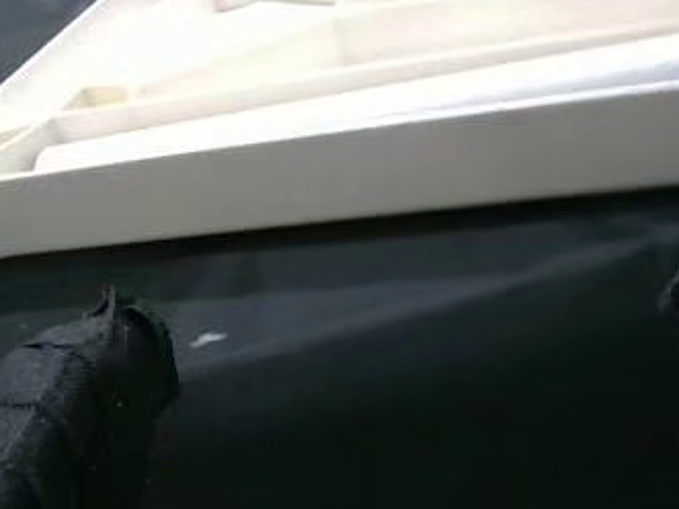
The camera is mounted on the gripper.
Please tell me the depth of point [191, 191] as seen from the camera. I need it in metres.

Roughly 0.288 m from the viewpoint.

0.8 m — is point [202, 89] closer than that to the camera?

Yes.

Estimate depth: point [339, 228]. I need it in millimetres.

Roughly 287 mm.

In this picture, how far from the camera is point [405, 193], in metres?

Maybe 0.269 m.

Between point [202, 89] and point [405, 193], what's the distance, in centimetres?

It's about 12.8 cm.

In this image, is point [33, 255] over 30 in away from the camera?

No.

